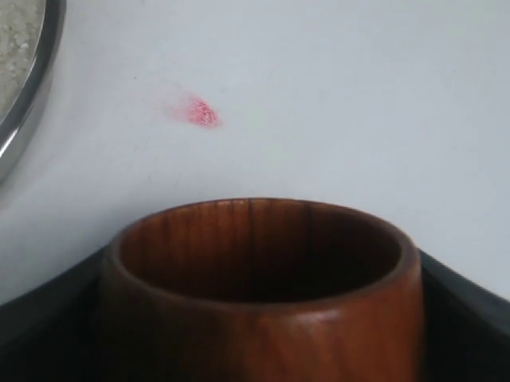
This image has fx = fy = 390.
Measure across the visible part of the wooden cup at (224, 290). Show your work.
Real size ≈ 6.9 cm
Endpoints: (100, 290), (421, 290)
Size in pixels = 421 − 100 = 321 px
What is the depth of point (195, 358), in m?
0.065
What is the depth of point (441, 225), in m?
0.153
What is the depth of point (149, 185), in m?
0.161
